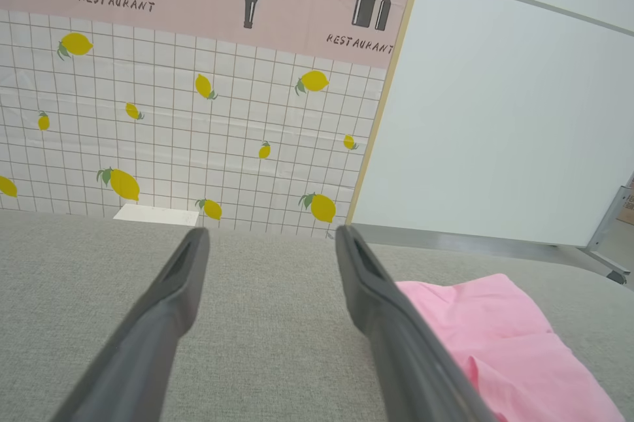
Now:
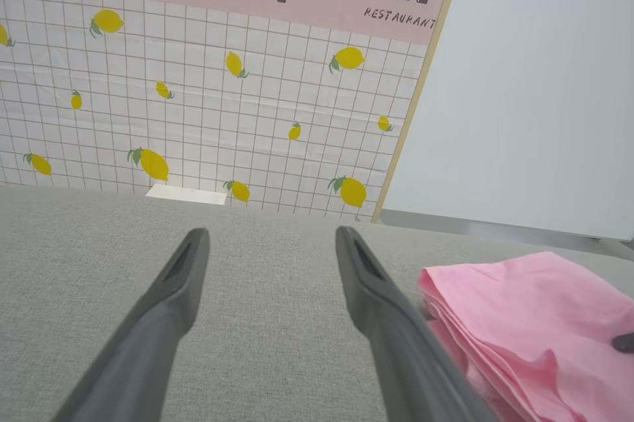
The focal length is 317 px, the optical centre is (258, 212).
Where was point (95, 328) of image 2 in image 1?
[54, 355]
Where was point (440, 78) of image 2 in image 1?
[400, 98]
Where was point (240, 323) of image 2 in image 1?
[200, 343]
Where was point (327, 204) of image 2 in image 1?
[299, 220]
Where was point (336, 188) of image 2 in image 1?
[306, 204]
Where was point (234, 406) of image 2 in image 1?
out of view
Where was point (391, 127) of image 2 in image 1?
[356, 145]
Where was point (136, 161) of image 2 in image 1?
[105, 181]
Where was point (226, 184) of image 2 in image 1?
[198, 203]
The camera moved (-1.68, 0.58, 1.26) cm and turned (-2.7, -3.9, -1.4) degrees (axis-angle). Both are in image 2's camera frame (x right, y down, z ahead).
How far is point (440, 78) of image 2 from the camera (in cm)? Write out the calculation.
In image 1: (400, 98)
Lens distortion: small
Corrected for the turn = (400, 98) rotated by (2.7, 3.9, 1.4) degrees = (433, 81)
Parallax in x = 433 - 440 = -7 px, too small to triangulate
Estimated depth ≈ 90.3 cm
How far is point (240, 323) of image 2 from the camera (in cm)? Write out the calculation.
In image 1: (200, 343)
Lens distortion: small
Corrected for the turn = (200, 343) rotated by (2.7, 3.9, 1.4) degrees = (220, 323)
Parallax in x = 220 - 240 = -20 px
Pixels from centre = 220 - 258 = -38 px
Depth = (focal length * move right - pixels from centre * move ahead) / parallax = (317 * (-1.68) - (-38) * 1.26) / (-20) = (-532.56 - (-47.88)) / (-20) = -484.68 / (-20) = 24.2 cm
